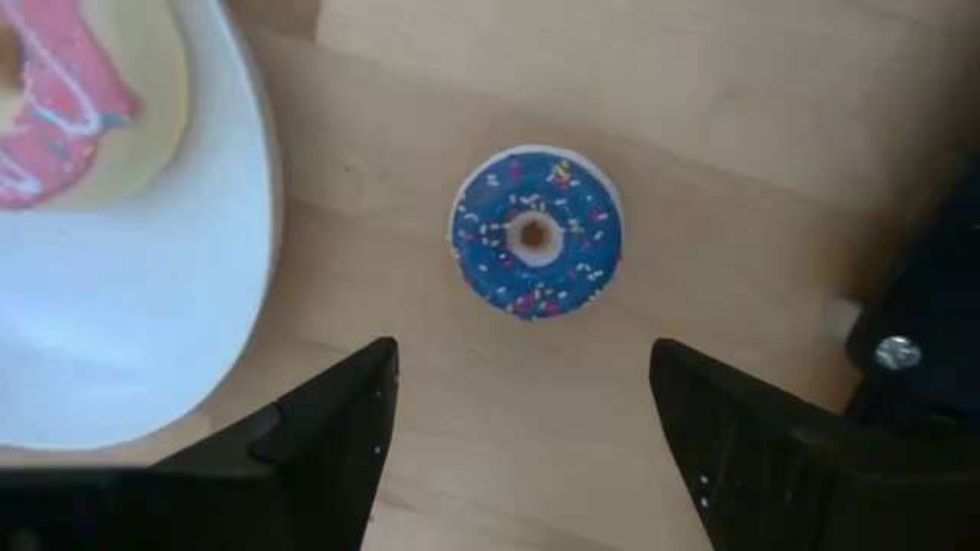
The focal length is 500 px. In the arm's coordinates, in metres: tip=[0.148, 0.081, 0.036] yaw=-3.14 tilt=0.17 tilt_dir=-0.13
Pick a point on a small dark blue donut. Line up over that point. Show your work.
Small dark blue donut: at (535, 231)
Going straight down, the gripper lands at: (546, 302)
Gap right in the picture ≈ -0.004 m
Gap up in the picture ≈ 0.019 m
Picture right, in the arm's axes = (cos(yaw), sin(yaw)) = (cos(-3.14), sin(-3.14)) = (-1.000, -0.002)
Picture up, in the arm's axes = (-sin(yaw), cos(yaw)) = (0.002, -1.000)
Move = gap right · picture right + gap up · picture up = -0.004 · (-1.000, -0.002) + 0.019 · (0.002, -1.000) = (0.004, -0.019) m
Target = tip + move = (0.148, 0.081) + (0.004, -0.019) = (0.152, 0.062) m
Distance to move = √(0.004² + (-0.019)²) = 0.019 m
Lined up before the move (within 0.02 m)? 0.019 < 0.02, so yes
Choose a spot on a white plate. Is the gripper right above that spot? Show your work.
White plate: at (138, 306)
Going straight down, the gripper lands at: (546, 302)
Gap right in the picture ≈ -0.143 m
Gap up in the picture ≈ -0.015 m
Picture right, in the arm's axes = (cos(yaw), sin(yaw)) = (cos(-3.14), sin(-3.14)) = (-1.000, -0.002)
Picture up, in the arm's axes = (-sin(yaw), cos(yaw)) = (0.002, -1.000)
Move = gap right · picture right + gap up · picture up = -0.143 · (-1.000, -0.002) + (-0.015) · (0.002, -1.000) = (0.143, 0.015) m
Target = tip + move = (0.148, 0.081) + (0.143, 0.015) = (0.291, 0.096) m
Distance to move = √(0.143² + 0.015²) = 0.144 m
Lined up (within 0.02 m)? 0.144 ≥ 0.02, so no
